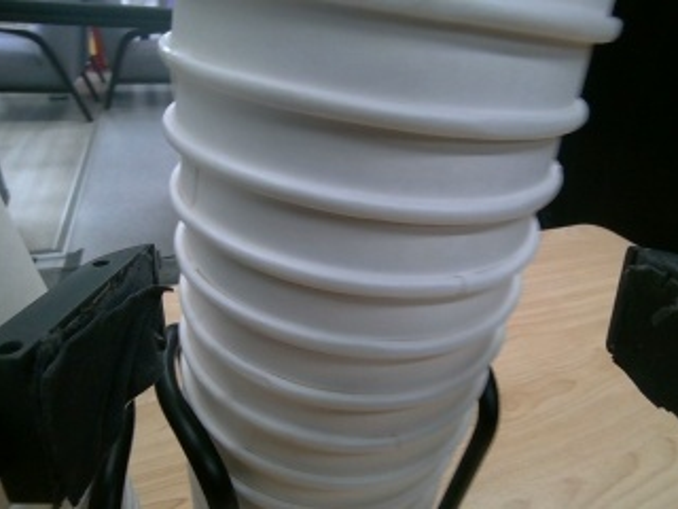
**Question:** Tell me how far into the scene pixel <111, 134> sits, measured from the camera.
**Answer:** Looks like 265.3 centimeters.

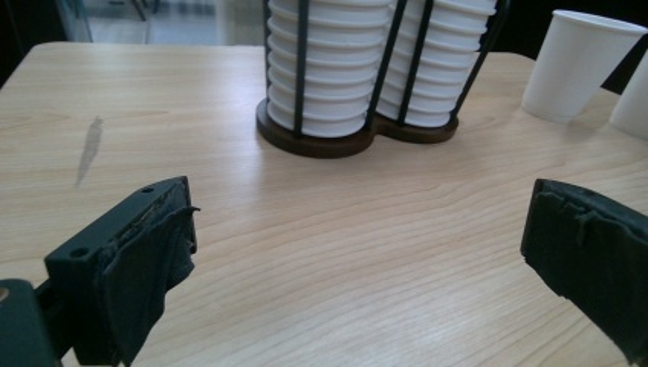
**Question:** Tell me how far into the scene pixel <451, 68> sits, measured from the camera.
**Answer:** Looks like 27.6 centimeters.

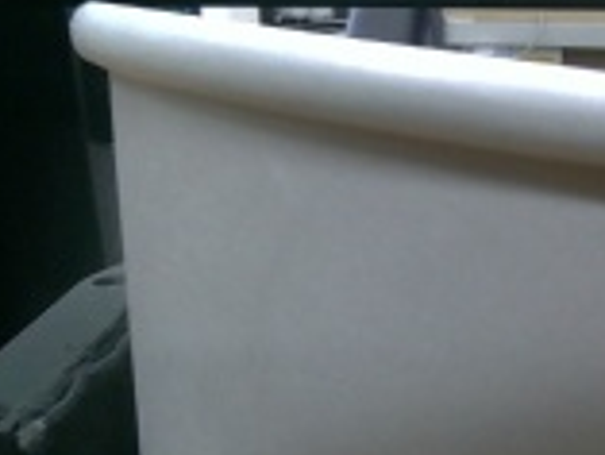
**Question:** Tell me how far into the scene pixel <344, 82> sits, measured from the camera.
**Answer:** Looks like 4.9 centimeters.

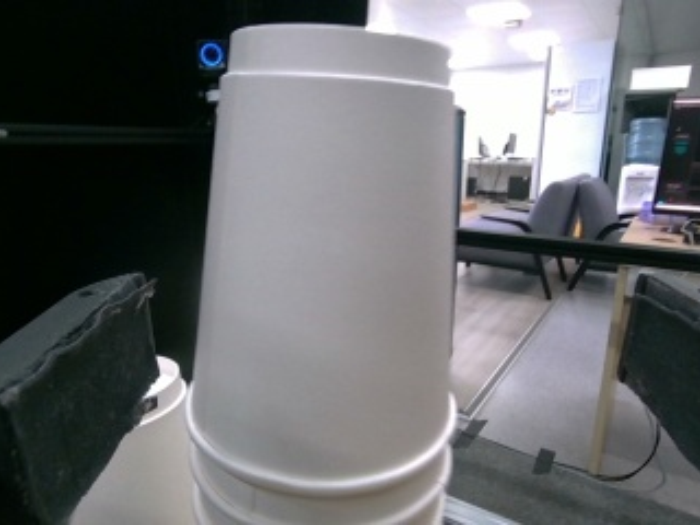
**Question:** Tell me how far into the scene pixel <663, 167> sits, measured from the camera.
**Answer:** Looks like 151.9 centimeters.

